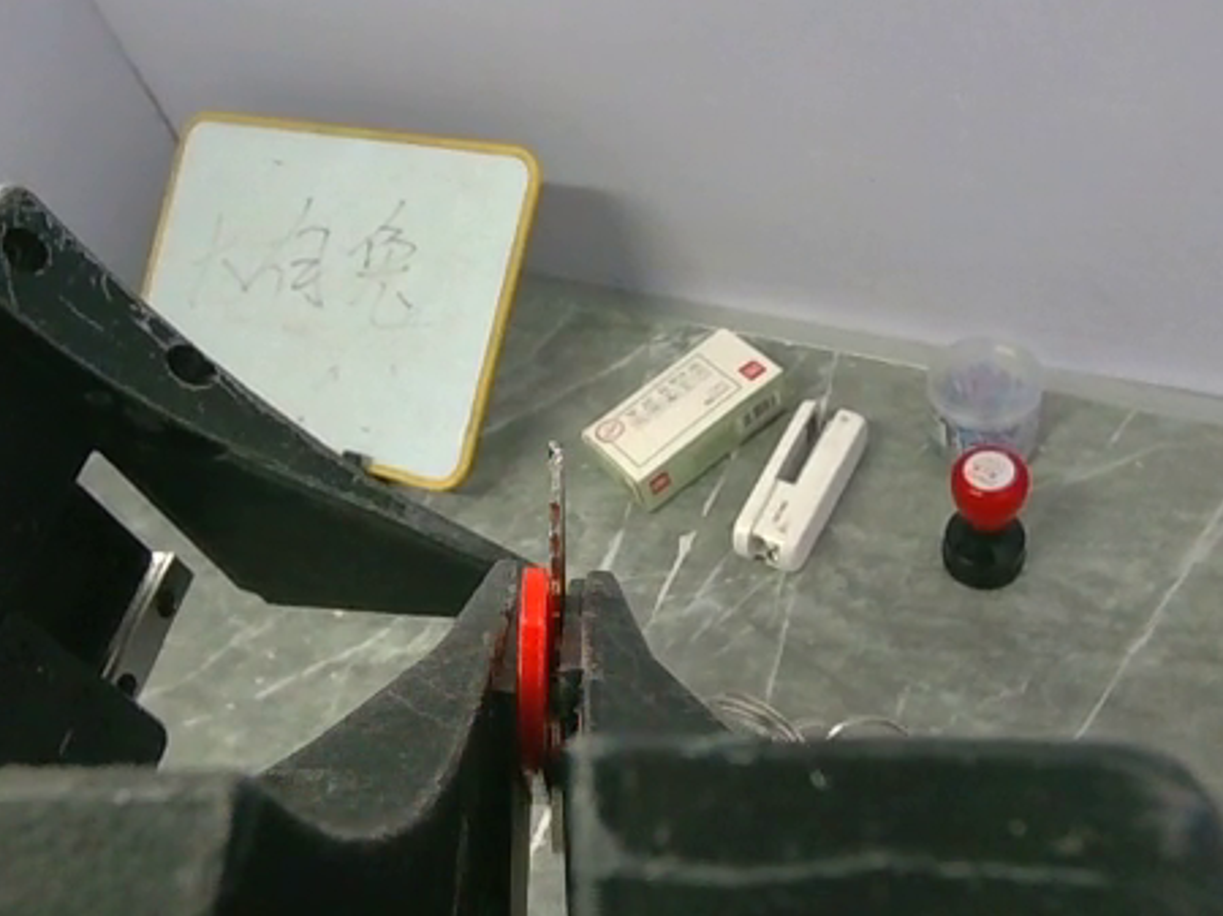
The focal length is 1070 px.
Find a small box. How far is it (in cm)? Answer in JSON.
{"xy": [699, 409], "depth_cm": 61.8}
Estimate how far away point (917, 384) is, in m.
0.642
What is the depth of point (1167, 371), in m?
0.611
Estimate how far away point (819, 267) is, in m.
0.678
